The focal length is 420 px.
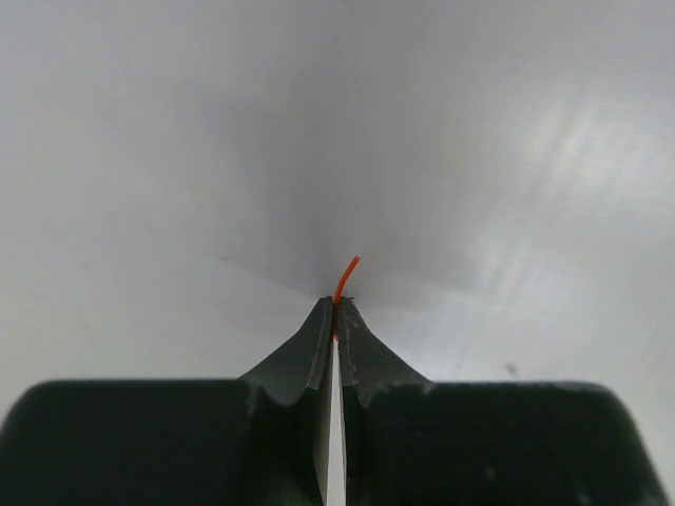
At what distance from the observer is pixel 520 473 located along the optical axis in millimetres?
29

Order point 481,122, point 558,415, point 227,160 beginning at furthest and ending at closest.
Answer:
point 227,160 → point 481,122 → point 558,415

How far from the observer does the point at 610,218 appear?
0.120 metres

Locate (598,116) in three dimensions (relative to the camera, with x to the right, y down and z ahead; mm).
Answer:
(69, -38, 109)

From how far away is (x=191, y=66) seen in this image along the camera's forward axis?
0.126 metres

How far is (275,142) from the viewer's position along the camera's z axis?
5.18 inches

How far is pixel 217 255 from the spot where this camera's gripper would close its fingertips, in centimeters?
4.9

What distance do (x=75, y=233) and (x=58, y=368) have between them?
0.091m

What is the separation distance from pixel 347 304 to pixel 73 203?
116mm

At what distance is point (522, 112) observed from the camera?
0.112 m

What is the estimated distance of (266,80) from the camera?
123mm

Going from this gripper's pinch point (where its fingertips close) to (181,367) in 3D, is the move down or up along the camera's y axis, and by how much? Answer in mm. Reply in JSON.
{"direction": "down", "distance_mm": 33}

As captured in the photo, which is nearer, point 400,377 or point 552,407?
point 552,407

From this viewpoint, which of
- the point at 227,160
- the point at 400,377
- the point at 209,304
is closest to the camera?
the point at 400,377

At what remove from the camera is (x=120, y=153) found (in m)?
0.146

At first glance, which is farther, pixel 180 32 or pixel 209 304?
pixel 209 304

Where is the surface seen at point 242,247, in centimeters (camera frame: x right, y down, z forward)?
(-3.6, -0.5, 15.3)

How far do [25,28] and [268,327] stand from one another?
130mm

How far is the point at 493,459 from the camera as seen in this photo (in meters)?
0.030

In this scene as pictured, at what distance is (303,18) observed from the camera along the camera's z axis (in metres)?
0.113

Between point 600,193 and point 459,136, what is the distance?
0.143 feet

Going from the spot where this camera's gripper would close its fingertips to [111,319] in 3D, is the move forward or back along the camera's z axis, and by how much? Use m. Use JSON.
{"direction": "forward", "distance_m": 0.038}

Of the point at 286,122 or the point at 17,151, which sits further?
the point at 17,151

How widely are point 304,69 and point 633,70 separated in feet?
0.282

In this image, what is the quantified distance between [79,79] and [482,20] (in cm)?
12.7

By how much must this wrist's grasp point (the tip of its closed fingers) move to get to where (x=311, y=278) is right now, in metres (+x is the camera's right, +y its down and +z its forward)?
(-0.009, -0.010, 0.003)

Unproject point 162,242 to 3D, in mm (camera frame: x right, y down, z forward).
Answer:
(-69, -6, 160)
